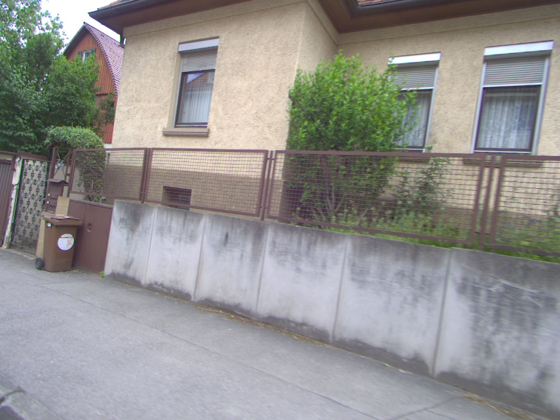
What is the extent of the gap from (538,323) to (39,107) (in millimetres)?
12322

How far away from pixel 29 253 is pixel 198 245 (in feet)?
15.7

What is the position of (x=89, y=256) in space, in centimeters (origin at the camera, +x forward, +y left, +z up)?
(582, 331, -77)

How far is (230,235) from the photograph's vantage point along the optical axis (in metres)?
4.49

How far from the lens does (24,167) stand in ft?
23.9

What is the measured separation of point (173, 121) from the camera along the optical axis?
7127 mm

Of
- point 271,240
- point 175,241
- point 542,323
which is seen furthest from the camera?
point 175,241

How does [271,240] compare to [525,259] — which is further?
[271,240]

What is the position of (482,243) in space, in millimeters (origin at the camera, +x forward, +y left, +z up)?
(3397, -1924, -311)

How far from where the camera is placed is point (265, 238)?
4.27 meters

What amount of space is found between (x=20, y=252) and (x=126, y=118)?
3539mm

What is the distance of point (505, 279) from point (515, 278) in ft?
0.24

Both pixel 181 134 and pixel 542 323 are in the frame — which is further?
pixel 181 134

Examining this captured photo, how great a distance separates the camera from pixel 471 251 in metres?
3.45

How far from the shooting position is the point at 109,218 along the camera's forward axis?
5.65 m

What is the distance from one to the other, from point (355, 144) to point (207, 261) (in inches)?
102

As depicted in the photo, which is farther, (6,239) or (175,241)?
(6,239)

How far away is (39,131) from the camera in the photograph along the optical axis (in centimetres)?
972

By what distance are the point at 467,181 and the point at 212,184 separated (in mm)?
4297

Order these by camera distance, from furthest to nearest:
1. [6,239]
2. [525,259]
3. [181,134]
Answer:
[6,239]
[181,134]
[525,259]

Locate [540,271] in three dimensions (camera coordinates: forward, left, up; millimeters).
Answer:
(3035, -2203, -500)

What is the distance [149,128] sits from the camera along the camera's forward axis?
7.25 meters

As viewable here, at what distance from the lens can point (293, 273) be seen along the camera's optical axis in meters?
4.04
